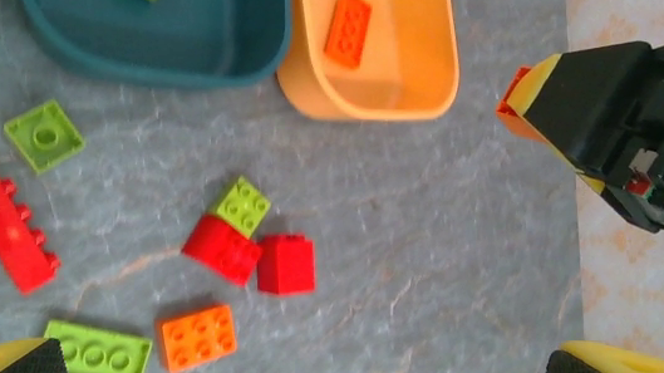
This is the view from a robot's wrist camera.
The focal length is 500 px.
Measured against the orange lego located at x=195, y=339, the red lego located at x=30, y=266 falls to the left in the image.
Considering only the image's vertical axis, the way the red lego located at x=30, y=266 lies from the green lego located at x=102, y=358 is up.
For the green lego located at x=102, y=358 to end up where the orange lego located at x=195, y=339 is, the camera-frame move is 2 inches to the right, 0 inches up and 1 inch forward.
